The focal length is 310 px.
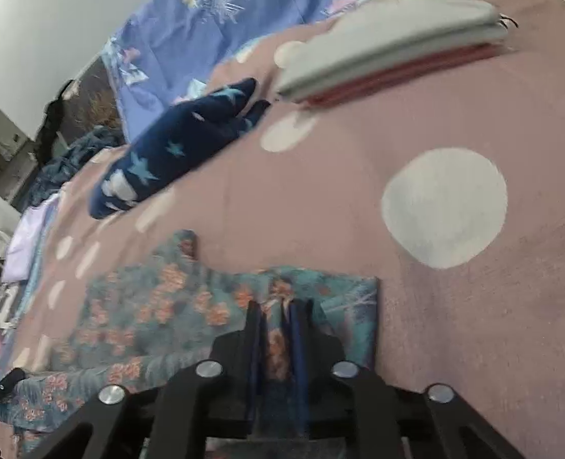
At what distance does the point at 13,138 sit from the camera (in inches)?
116.53

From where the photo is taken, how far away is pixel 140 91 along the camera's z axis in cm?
95.6

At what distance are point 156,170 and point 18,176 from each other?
399.5cm

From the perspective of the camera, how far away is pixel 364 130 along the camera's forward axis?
22.4 centimetres

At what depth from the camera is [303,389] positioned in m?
0.073

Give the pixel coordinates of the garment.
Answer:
(148, 314)

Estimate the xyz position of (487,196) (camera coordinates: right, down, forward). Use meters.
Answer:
(0.105, -0.017, 0.136)

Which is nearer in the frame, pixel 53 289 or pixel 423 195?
pixel 423 195

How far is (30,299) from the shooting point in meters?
0.604

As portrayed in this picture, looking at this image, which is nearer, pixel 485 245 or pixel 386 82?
pixel 485 245

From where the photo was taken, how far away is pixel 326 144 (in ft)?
0.793

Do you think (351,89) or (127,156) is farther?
(127,156)

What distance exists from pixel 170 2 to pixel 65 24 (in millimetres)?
657

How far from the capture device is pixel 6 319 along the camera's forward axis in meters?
0.637

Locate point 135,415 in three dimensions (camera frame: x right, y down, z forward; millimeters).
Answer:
(-36, 46, 62)

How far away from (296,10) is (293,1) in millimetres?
35

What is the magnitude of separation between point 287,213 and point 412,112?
4.69 inches

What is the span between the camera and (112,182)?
0.480 meters
